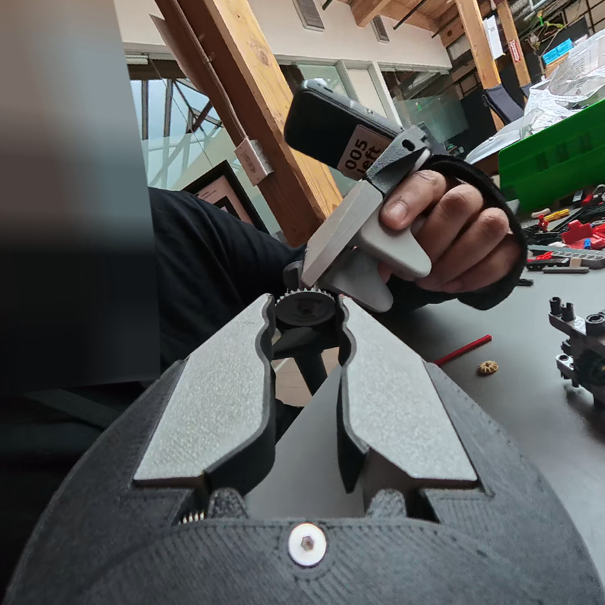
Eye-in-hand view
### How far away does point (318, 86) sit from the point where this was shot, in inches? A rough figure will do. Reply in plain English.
The distance between the lens and point (318, 86) is 9 in.

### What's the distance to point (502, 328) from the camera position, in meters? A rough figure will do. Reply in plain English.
Along the camera's viewing axis, point (502, 328) is 0.26 m out.

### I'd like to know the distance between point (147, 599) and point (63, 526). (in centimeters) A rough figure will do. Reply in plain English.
In the real scene, point (147, 599) and point (63, 526) are separated by 2 cm, point to point.

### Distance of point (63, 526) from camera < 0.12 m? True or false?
True.

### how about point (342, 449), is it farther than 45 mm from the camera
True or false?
True.

